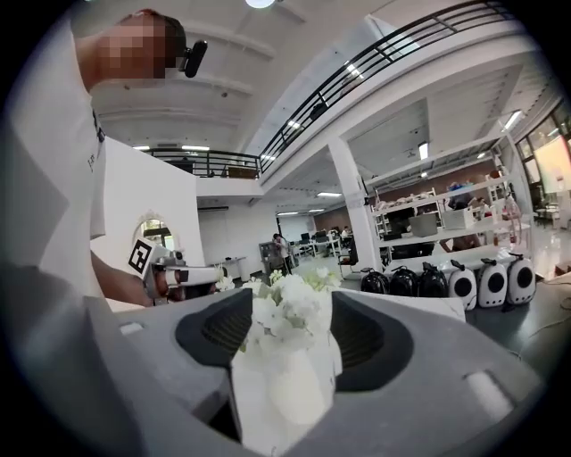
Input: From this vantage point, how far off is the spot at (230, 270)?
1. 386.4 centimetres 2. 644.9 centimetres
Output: 1
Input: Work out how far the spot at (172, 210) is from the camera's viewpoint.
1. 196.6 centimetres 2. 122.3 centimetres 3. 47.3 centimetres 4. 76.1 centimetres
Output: 2
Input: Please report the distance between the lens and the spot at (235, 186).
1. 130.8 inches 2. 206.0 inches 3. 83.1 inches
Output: 1
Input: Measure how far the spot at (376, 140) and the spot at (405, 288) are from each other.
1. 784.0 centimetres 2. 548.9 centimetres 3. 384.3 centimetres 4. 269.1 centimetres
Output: 4
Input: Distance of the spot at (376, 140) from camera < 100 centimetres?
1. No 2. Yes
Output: 1
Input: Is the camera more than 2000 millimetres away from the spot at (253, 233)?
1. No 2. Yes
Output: 2
